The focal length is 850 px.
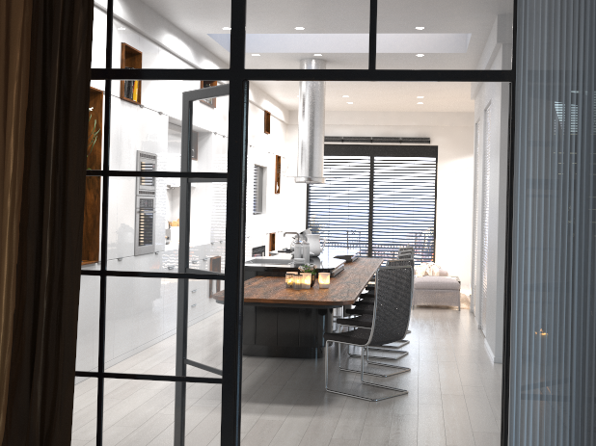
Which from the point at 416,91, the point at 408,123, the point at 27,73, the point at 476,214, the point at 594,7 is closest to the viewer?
the point at 594,7

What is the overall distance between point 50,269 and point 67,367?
1.54 feet

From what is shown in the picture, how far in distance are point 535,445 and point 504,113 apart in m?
4.88

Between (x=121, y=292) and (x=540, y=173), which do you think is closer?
(x=540, y=173)

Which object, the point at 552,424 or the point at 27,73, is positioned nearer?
the point at 552,424

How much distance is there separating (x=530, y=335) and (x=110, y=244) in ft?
6.98

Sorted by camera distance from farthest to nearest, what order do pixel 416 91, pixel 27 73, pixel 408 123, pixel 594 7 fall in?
pixel 408 123 > pixel 416 91 > pixel 27 73 > pixel 594 7

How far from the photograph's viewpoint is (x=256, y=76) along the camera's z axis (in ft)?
14.0

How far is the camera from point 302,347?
823 centimetres

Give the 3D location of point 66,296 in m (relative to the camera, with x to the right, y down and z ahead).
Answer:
(-1.08, 0.34, 4.02)

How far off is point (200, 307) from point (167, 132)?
91 cm

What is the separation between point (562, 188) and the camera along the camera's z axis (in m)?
3.85

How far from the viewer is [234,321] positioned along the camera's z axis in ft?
14.1

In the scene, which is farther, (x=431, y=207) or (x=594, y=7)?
(x=431, y=207)

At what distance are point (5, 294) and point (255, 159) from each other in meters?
9.87

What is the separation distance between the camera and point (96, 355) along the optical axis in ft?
14.5

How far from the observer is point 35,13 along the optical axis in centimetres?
414

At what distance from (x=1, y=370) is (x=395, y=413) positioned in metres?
2.99

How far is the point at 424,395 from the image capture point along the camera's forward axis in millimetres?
6734

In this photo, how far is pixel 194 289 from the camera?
4.35m

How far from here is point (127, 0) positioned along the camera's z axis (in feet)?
14.3

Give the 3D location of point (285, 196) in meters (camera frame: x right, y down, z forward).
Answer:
(-0.24, -0.54, 16.97)

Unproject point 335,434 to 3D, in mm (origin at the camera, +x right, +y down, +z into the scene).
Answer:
(239, 1363, 5524)
